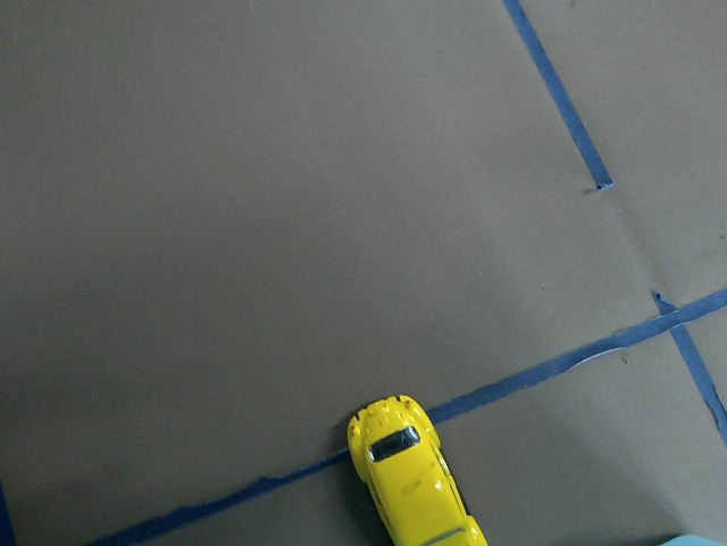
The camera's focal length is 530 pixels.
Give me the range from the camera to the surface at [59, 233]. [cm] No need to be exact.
32 cm
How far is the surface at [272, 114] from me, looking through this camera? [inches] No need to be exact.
13 in
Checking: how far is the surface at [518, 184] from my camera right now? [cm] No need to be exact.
33 cm
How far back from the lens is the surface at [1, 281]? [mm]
313 mm
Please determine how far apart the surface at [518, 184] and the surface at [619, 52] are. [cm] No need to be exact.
12 cm
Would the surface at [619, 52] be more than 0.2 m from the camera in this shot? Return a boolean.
True
